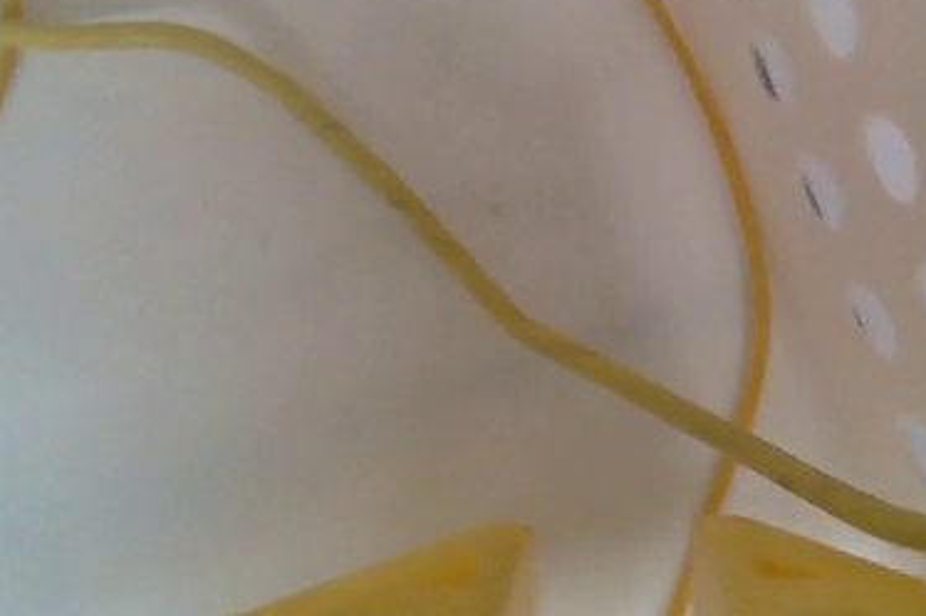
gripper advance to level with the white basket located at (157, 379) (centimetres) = 2.3
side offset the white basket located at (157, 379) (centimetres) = left 5.2
